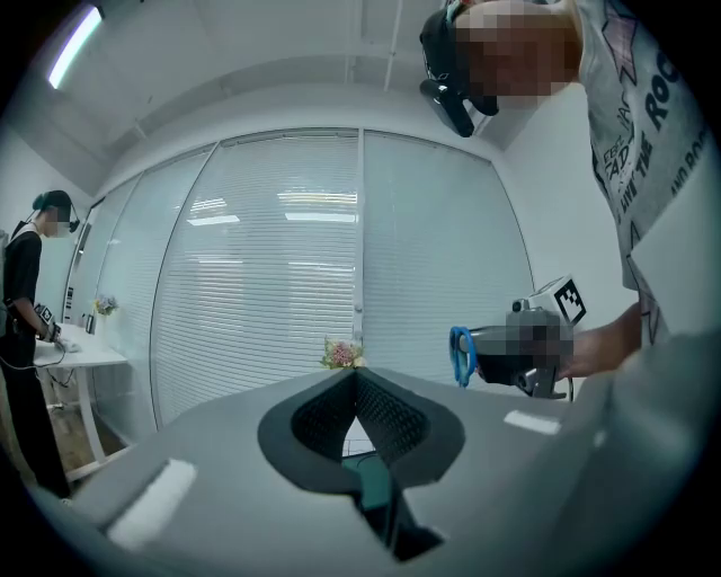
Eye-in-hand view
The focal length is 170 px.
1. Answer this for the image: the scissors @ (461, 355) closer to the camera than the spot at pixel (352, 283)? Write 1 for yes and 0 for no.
1
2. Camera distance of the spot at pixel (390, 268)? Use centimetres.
73.9
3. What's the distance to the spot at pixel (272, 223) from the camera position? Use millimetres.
749
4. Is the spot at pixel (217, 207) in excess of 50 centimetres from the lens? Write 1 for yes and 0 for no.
1
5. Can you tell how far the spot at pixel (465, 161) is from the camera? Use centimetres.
101.4
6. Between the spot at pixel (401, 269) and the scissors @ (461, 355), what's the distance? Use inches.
23.0
